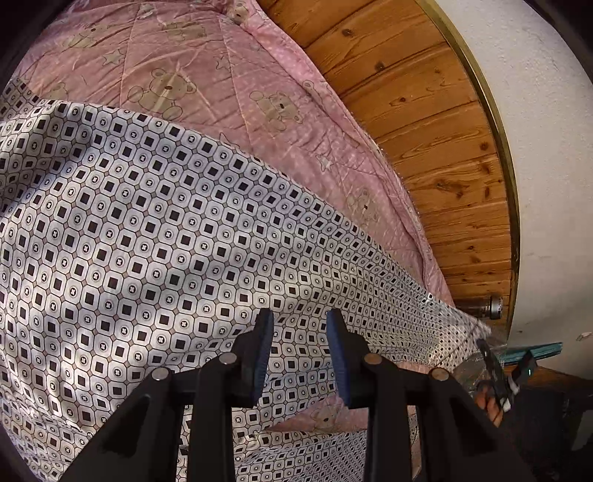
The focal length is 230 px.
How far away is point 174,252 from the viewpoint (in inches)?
5.25

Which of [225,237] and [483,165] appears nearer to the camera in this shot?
[225,237]

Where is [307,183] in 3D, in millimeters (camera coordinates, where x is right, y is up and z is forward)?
(11, 73, 230)

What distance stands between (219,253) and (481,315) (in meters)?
0.645

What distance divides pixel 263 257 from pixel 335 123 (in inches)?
8.86

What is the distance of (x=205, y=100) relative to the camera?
0.162 metres

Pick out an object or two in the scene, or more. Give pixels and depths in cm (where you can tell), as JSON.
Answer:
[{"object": "pink teddy-bear quilt", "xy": [222, 74], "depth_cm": 17.4}, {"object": "white garment", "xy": [156, 230]}]

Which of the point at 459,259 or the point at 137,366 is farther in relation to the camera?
the point at 459,259

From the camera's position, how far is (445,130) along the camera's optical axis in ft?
0.793

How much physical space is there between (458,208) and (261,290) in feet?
1.245

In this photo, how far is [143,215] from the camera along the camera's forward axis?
121mm

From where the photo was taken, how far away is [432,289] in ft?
1.371

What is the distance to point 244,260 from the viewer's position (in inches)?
6.54

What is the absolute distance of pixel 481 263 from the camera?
1.325ft

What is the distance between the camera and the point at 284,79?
228mm

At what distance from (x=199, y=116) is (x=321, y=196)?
0.150m

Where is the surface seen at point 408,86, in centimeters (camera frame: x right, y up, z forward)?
(14.8, 22.3, 21.7)

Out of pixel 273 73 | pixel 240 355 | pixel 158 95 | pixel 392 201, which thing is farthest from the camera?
pixel 392 201
